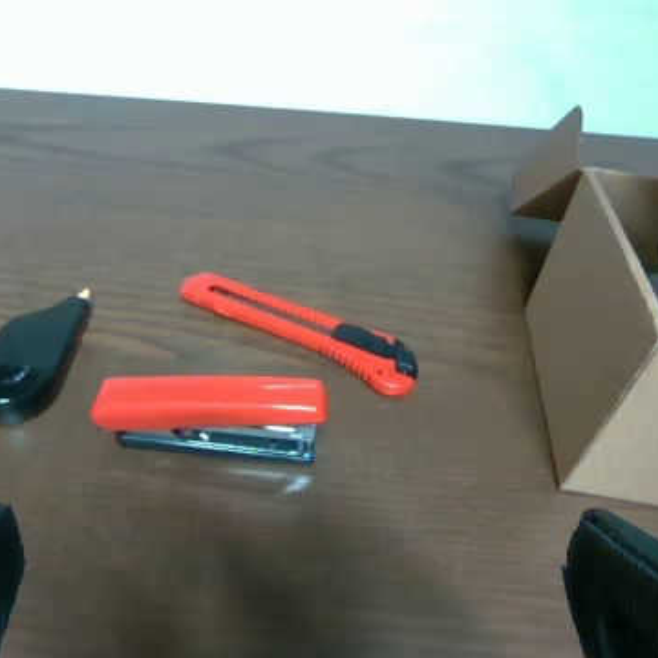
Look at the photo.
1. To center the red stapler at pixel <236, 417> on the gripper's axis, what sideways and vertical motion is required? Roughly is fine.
The alignment correction needed for the red stapler at pixel <236, 417> in the end effector's frame is 23 mm to the left and 74 mm down.
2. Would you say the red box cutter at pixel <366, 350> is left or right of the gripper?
I'd say right.
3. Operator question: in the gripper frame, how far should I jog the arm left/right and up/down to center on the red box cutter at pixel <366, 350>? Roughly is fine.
Move the gripper 40 mm to the right and 78 mm down.
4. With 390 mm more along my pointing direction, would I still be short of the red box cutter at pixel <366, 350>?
No
